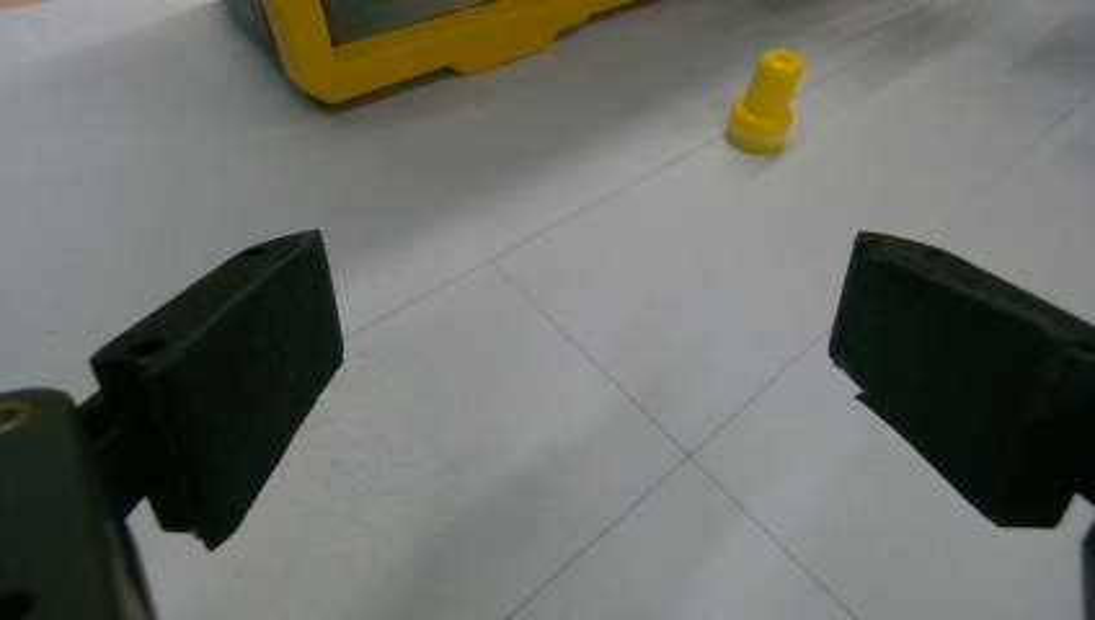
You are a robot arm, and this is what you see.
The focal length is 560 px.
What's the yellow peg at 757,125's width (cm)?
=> 2.0 cm
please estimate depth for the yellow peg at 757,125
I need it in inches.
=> 9.3 in
